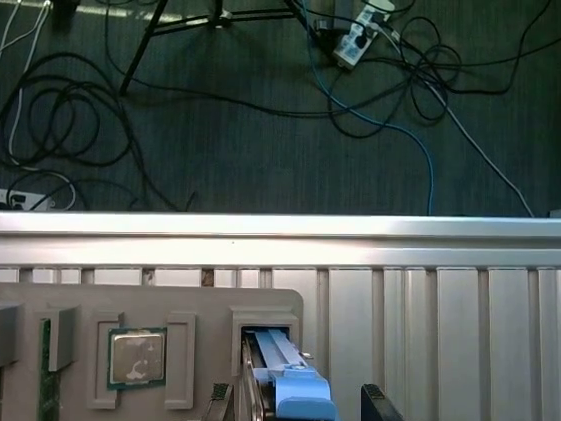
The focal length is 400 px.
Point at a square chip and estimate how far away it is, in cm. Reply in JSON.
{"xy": [136, 349], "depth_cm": 24.7}
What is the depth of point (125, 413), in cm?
25.2
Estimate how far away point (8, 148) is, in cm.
107.2
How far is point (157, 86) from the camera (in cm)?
111.0
